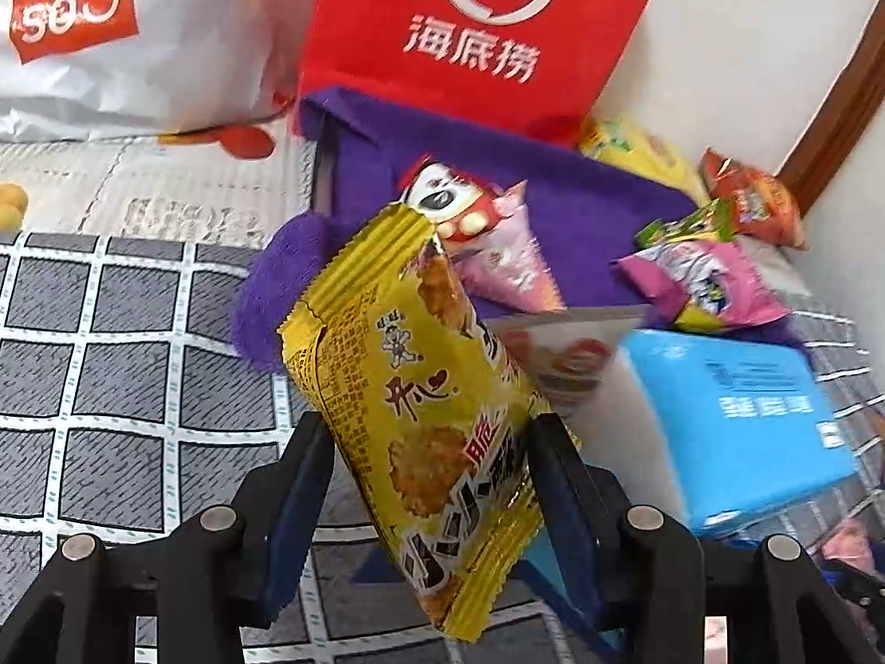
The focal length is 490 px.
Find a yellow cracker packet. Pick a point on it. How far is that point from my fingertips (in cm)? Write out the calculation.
Where the fingertips would meet: at (427, 428), depth ≈ 13.1 cm
Yellow cracker packet: at (422, 398), depth ≈ 9.2 cm
Ahead = object depth − fingertip depth = 9.2 − 13.1 = -3.9 cm
Right of the fingertips ≈ -0.1 cm
Down from the fingertips ≈ -1.6 cm
Total distance = √(ahead² + right² + down²) = √((-3.9)² + (-0.1)² + (-1.6)²) = 4.2 cm
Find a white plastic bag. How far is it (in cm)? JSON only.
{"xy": [95, 2], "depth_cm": 19.0}
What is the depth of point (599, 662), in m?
0.14
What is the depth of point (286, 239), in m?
0.19
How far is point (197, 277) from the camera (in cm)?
19.5
